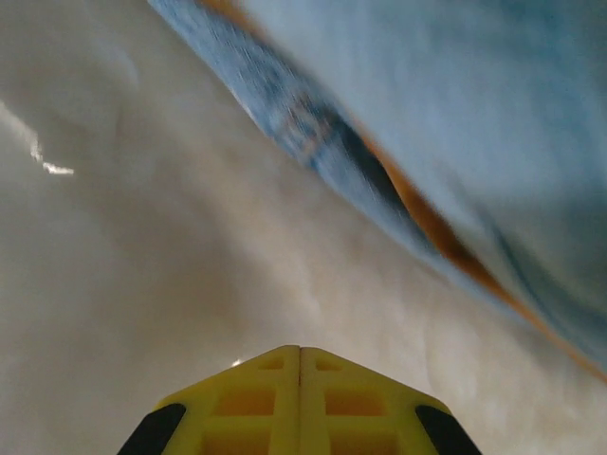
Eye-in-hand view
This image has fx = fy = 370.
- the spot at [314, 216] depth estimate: 12.1 cm
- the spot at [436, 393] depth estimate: 15.1 cm
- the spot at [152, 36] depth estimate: 9.7 cm
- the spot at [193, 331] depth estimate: 10.7 cm
